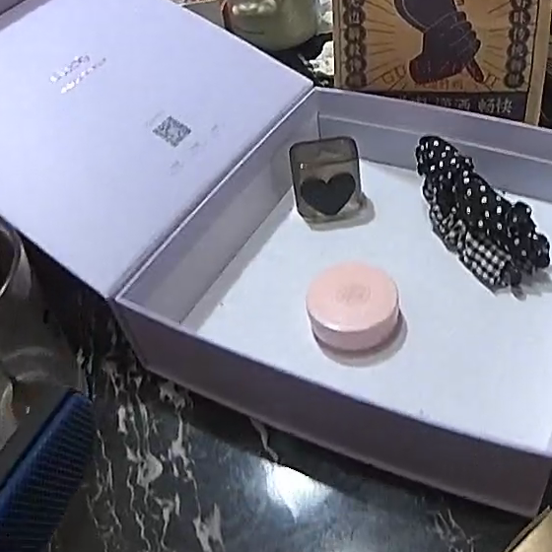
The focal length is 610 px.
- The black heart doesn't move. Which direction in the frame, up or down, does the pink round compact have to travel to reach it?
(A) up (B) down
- A
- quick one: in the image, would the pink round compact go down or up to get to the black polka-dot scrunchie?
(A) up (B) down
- A
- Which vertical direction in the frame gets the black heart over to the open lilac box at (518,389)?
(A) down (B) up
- A
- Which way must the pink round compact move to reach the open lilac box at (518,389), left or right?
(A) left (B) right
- B
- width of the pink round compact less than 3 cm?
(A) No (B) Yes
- A
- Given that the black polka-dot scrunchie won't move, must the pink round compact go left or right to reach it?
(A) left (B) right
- B
